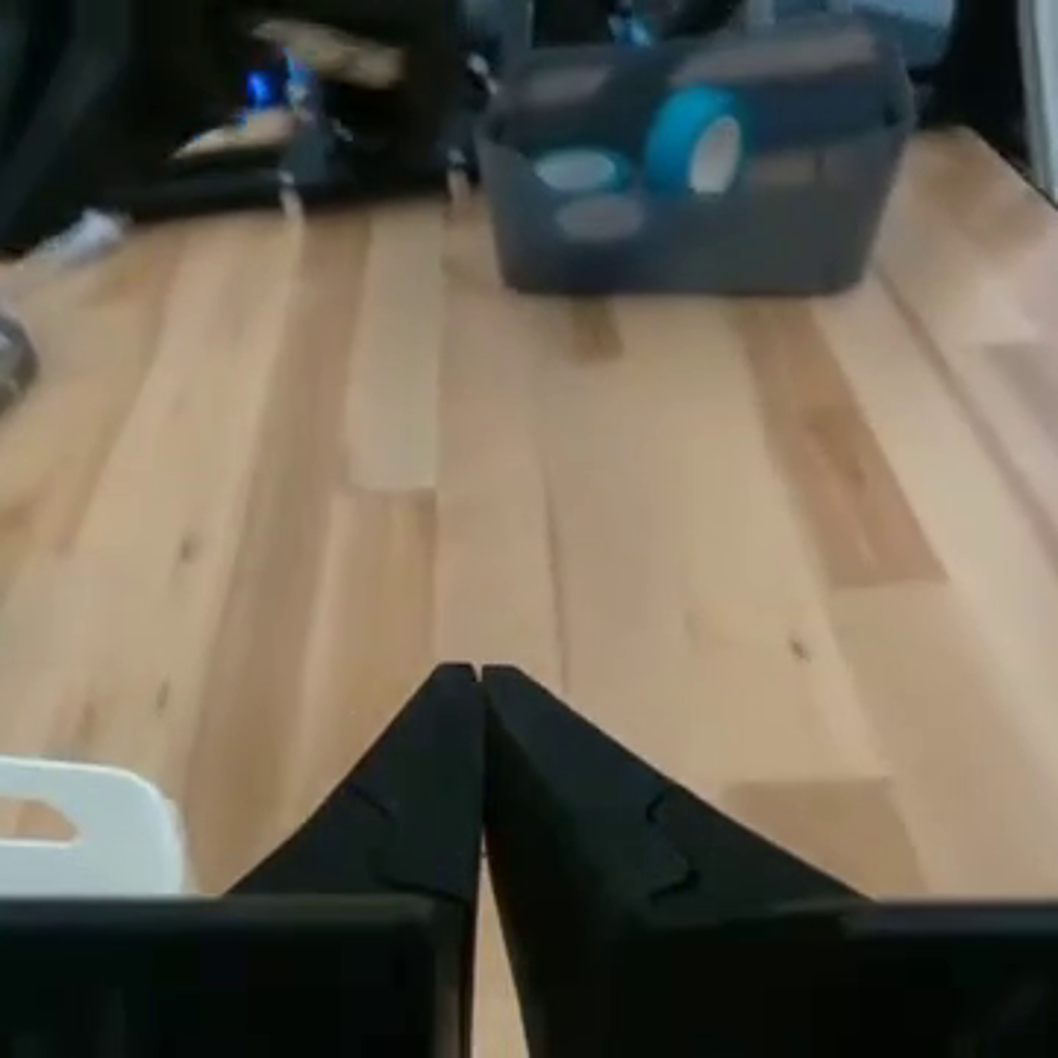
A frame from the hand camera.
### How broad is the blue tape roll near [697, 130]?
4.5 cm

